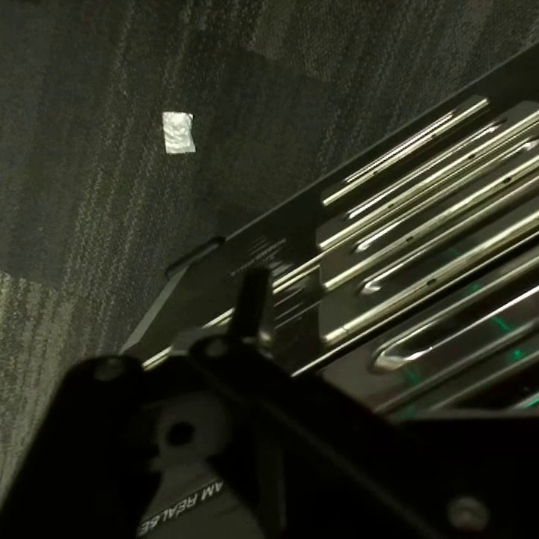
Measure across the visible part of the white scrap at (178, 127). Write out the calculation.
Real size ≈ 7.0 cm
Opposite edges: (177, 111), (180, 153)
Size in the image = √((180 − 177)² + (153 − 111)²) = 42 px
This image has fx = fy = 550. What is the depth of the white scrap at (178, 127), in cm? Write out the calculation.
Depth = focal length × real size / size in the image = 550 × 7.0 / 42 = 91.7 cm
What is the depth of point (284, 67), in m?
0.92
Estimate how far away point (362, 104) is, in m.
0.93
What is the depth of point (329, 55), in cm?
90.9
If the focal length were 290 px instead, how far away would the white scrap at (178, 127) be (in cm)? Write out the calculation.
Depth = focal length × real size / size in the image = 290 × 7.0 / 42 = 48.3 cm
